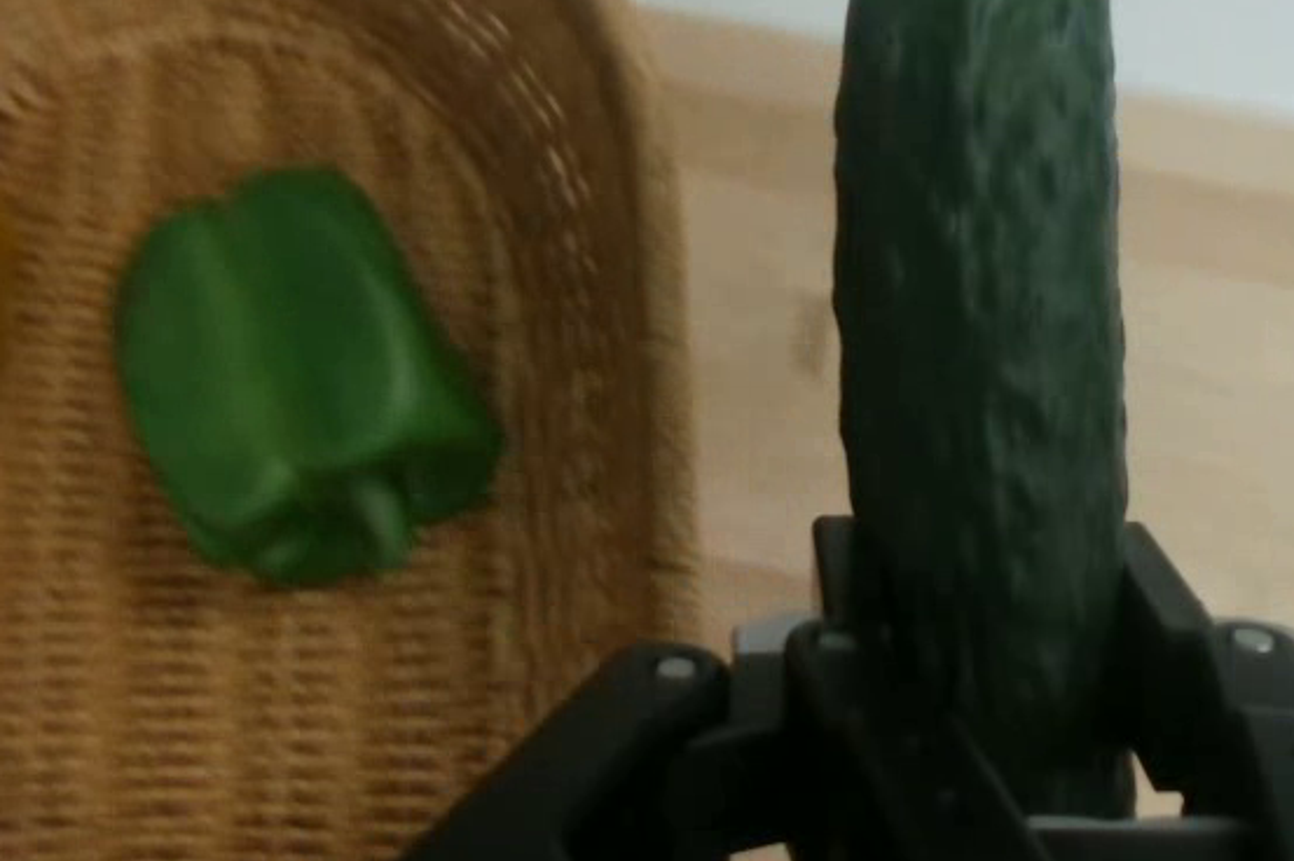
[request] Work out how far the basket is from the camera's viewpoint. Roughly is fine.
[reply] Close to 32 centimeters.
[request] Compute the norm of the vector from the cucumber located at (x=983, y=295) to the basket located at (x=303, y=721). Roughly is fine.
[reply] I'd say 23 centimeters.
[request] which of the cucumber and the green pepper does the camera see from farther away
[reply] It would be the green pepper.
